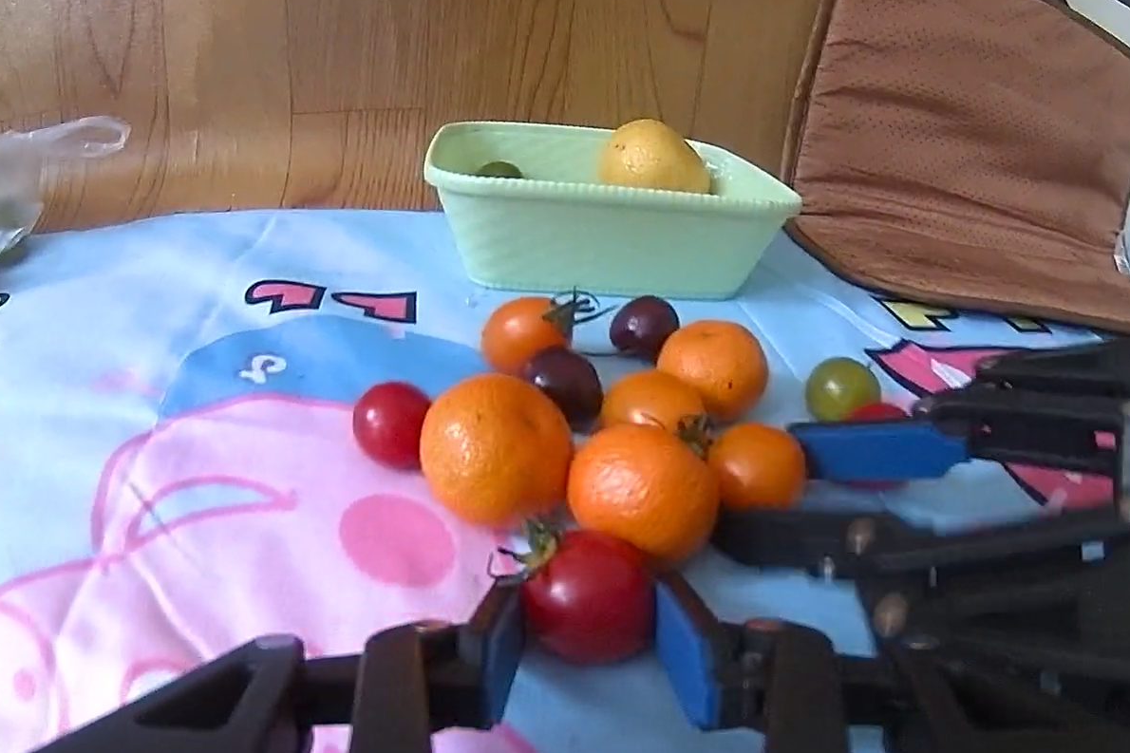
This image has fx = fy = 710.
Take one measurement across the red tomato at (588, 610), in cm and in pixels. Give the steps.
Actual span ~ 3.0 cm
Endpoints: (588, 530), (588, 666)
Apparent span = 666 - 530 = 136 px
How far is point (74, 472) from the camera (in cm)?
17.9
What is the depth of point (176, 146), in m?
0.38
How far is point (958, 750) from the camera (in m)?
0.06
